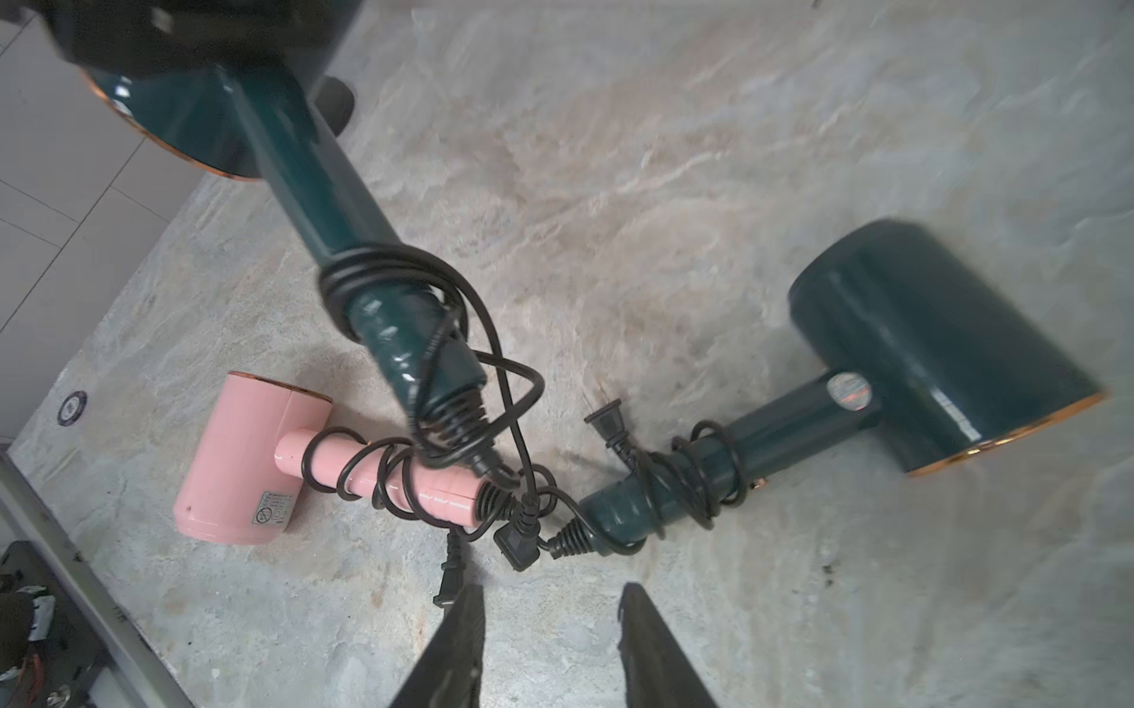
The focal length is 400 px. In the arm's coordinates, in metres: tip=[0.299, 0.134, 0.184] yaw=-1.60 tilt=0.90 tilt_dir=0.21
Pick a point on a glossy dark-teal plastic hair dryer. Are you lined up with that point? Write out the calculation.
Glossy dark-teal plastic hair dryer: at (319, 203)
Spot straight below the gripper: (629, 576)
Gap right in the image ≈ -0.087 m
Gap up in the image ≈ 0.123 m
Image right, in the arm's axes = (cos(yaw), sin(yaw)) = (cos(-1.60), sin(-1.60)) = (-0.029, -1.000)
Image up, in the arm's axes = (-sin(yaw), cos(yaw)) = (1.000, -0.029)
Move = gap right × image right + gap up × image up = -0.087 × (-0.029, -1.000) + 0.123 × (1.000, -0.029) = (0.126, 0.083) m
New position = tip + move = (0.299, 0.134) + (0.126, 0.083) = (0.425, 0.217) m
Length of the move = √(0.126² + 0.083²) = 0.151 m
Lined up (within 0.02 m)? 0.151 ≥ 0.02, so no
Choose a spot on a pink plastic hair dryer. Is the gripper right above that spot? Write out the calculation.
Pink plastic hair dryer: at (240, 454)
Spot straight below the gripper: (629, 576)
Gap right in the image ≈ -0.262 m
Gap up in the image ≈ 0.070 m
Image right, in the arm's axes = (cos(yaw), sin(yaw)) = (cos(-1.60), sin(-1.60)) = (-0.029, -1.000)
Image up, in the arm's axes = (-sin(yaw), cos(yaw)) = (1.000, -0.029)
Move = gap right × image right + gap up × image up = -0.262 × (-0.029, -1.000) + 0.070 × (1.000, -0.029) = (0.078, 0.260) m
New position = tip + move = (0.299, 0.134) + (0.078, 0.260) = (0.377, 0.394) m
Length of the move = √(0.078² + 0.260²) = 0.271 m
Lined up (within 0.02 m)? 0.271 ≥ 0.02, so no
